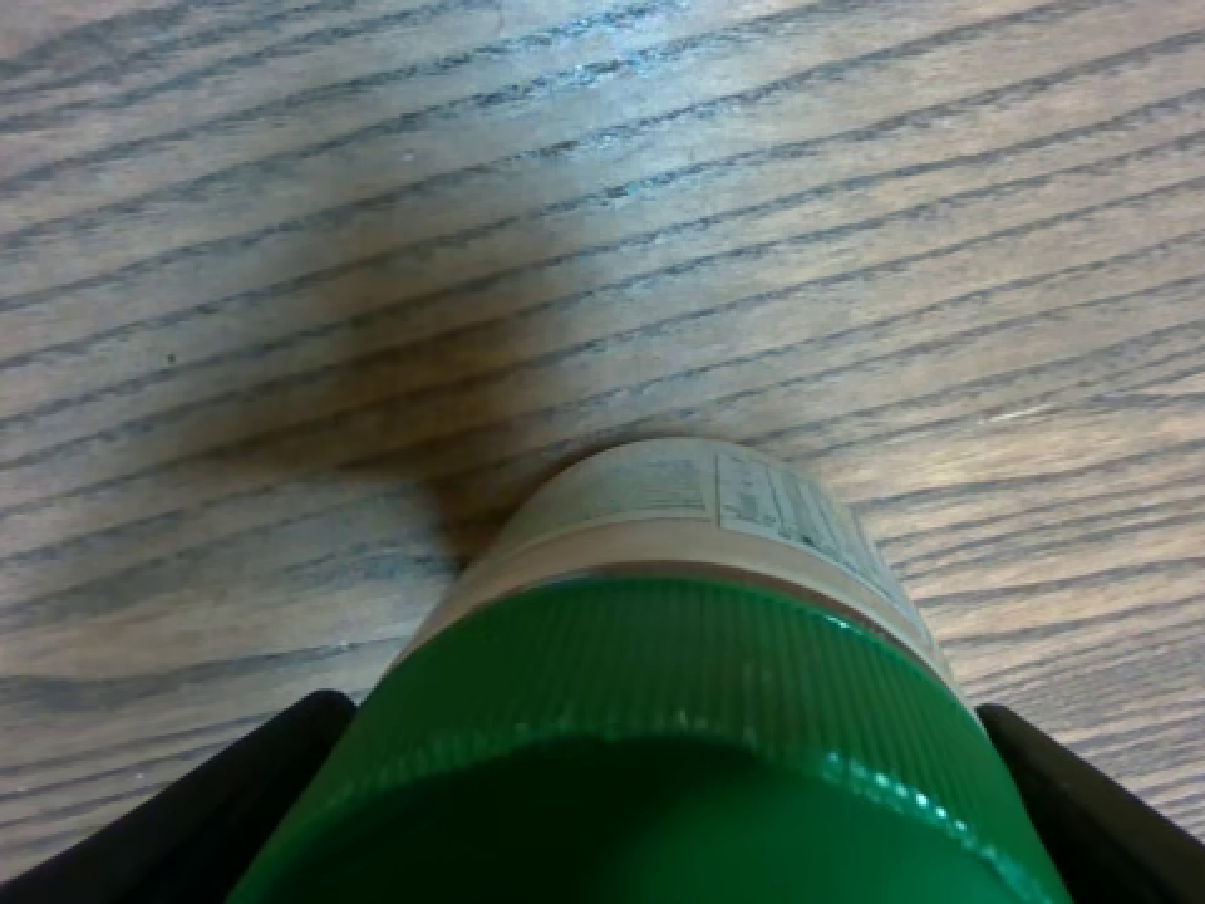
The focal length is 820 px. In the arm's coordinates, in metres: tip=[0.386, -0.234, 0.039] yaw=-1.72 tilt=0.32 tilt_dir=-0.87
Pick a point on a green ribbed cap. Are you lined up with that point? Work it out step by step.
Green ribbed cap: pixel (661, 704)
Going straight down, the gripper lands at: (599, 592)
Offset right in the picture ≈ -0.006 m, ignoring height (the point only appears right of the landing spot because of the viewpoint)
Offset up in the picture ≈ 0.022 m, ignoring height (the point only appears below the landing spot because of the viewpoint)
Picture right, in the arm's axes = (cos(yaw), sin(yaw)) = (cos(-1.72), sin(-1.72)) = (-0.149, -0.989)
Picture up, in the arm's axes = (-sin(yaw), cos(yaw)) = (0.989, -0.149)
Move = offset right × picture right + offset up × picture up = -0.006 × (-0.149, -0.989) + 0.022 × (0.989, -0.149) = (0.023, 0.003) m
New position = tip + move = (0.386, -0.234) + (0.023, 0.003) = (0.409, -0.231) m
Distance to move = √(0.023² + 0.003²) = 0.023 m
Lined up (within 0.02 m)? 0.023 ≥ 0.02, so no
